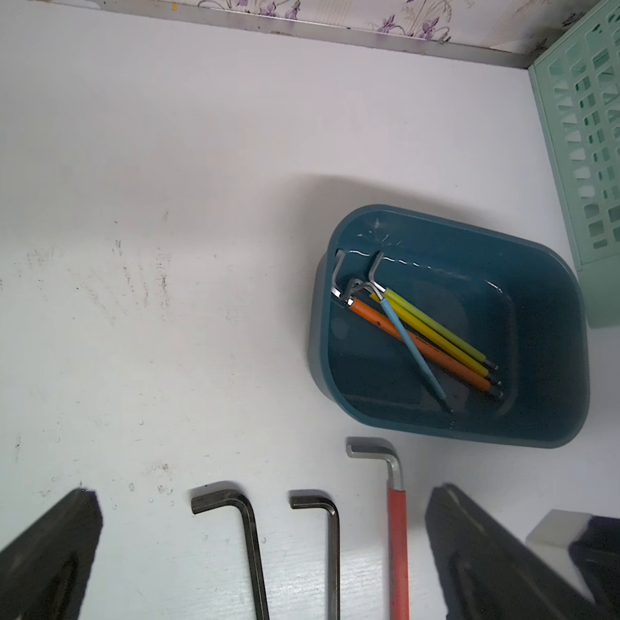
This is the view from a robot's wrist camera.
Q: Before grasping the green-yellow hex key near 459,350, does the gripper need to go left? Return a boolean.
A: false
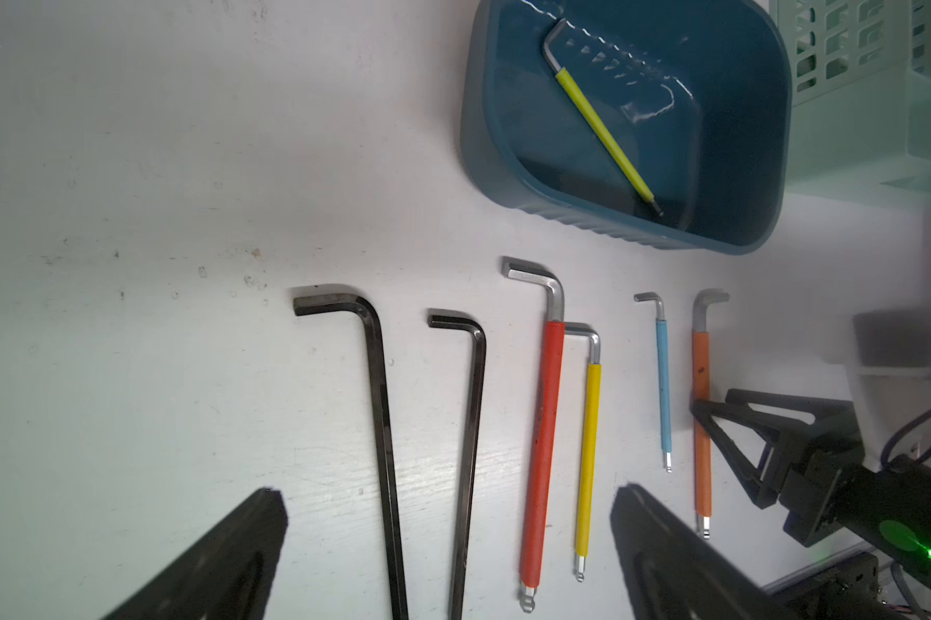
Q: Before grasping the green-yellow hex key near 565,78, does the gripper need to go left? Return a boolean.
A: false
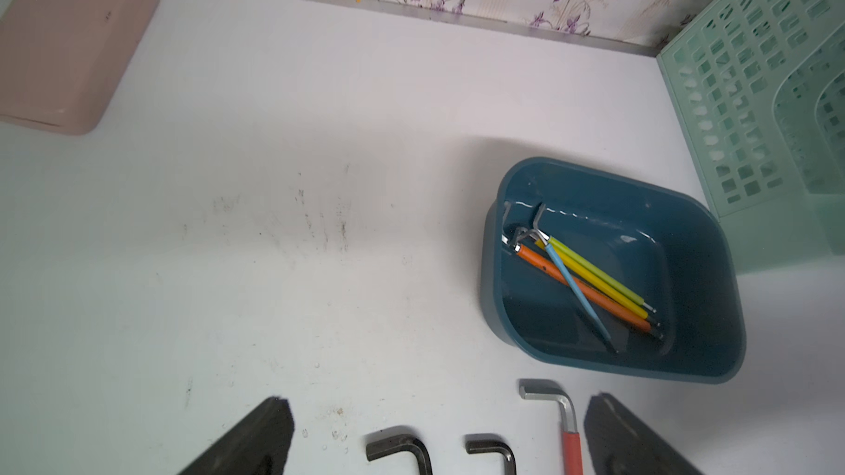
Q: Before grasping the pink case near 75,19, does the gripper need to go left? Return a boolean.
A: true
